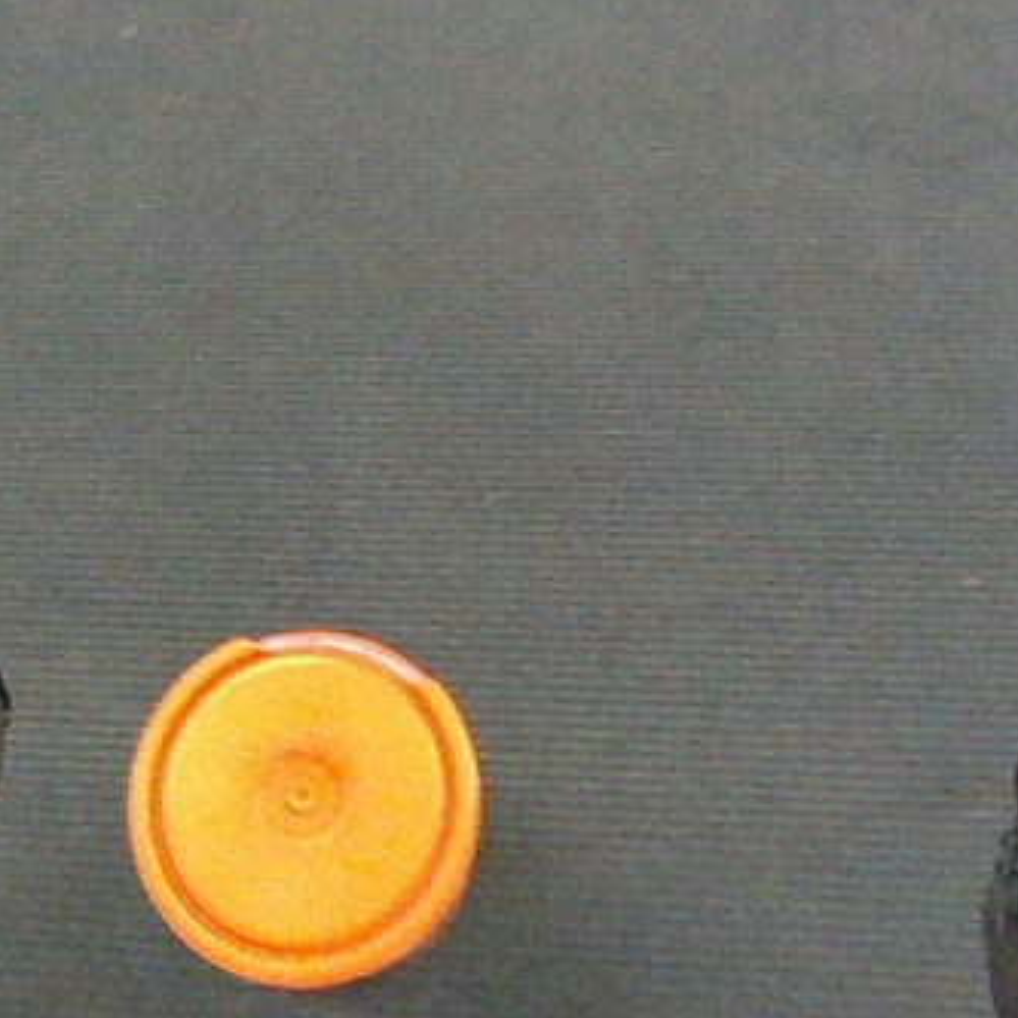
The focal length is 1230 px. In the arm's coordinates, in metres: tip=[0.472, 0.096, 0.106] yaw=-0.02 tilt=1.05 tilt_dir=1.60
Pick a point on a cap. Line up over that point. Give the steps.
Cap: pixel (307, 811)
Where the gripper would land: (469, 878)
Offset right in the picture ≈ -0.021 m
Offset up in the picture ≈ 0.008 m
Picture right, in the arm's axes = (cos(yaw), sin(yaw)) = (cos(-0.02), sin(-0.02)) = (1.000, -0.020)
Picture up, in the arm's axes = (-sin(yaw), cos(yaw)) = (0.020, 1.000)
Move = offset right × picture right + offset up × picture up = -0.021 × (1.000, -0.020) + 0.008 × (0.020, 1.000) = (-0.021, 0.008) m
Target = tip + move = (0.472, 0.096) + (-0.021, 0.008) = (0.451, 0.104) m
Length of the move = √((-0.021)² + 0.008²) = 0.022 m
Lined up already (within 0.02 m)? 0.022 ≥ 0.02, so no
